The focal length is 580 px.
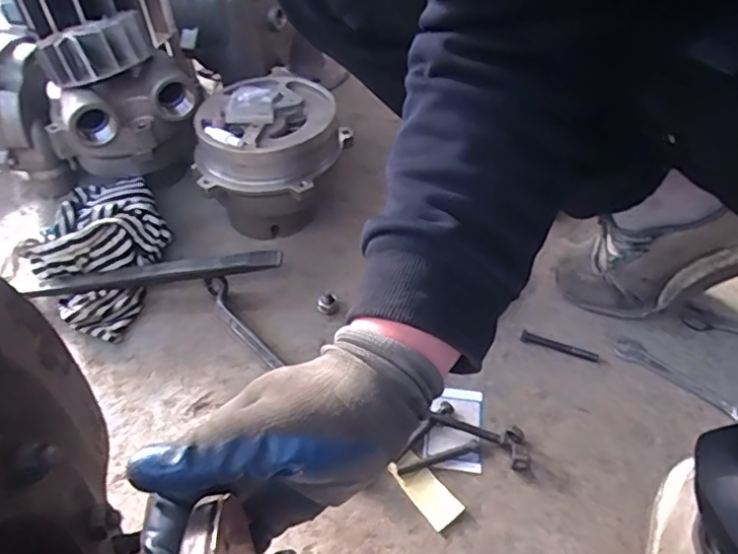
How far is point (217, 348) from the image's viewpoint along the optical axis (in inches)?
26.46

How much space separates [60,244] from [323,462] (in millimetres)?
580

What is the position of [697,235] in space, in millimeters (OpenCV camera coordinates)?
(321, -40, 581)

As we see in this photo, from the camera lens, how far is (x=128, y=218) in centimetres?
72.3

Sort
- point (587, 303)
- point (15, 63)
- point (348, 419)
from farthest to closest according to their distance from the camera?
1. point (15, 63)
2. point (587, 303)
3. point (348, 419)

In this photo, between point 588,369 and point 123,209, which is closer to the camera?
point 588,369

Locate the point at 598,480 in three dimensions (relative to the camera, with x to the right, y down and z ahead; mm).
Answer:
(215, 191, 553)

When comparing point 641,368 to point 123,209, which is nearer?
point 641,368

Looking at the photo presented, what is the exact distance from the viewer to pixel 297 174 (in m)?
0.71

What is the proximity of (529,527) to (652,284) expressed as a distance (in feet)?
0.96

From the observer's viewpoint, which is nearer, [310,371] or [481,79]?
[310,371]

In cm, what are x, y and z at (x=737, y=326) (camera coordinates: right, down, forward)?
(41.2, 5.5, 66.7)

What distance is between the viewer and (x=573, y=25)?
335 millimetres

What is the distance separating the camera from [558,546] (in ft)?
1.68

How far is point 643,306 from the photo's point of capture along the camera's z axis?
0.66 metres

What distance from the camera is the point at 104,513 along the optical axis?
332 mm

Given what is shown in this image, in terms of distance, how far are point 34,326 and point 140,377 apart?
0.32 m

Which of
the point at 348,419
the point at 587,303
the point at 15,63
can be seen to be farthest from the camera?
the point at 15,63

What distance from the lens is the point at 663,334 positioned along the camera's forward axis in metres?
0.67

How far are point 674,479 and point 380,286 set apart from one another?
0.36 m

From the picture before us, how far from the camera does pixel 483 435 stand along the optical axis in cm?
58.0

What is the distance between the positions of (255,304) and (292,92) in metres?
0.29

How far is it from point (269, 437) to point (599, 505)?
1.318 ft
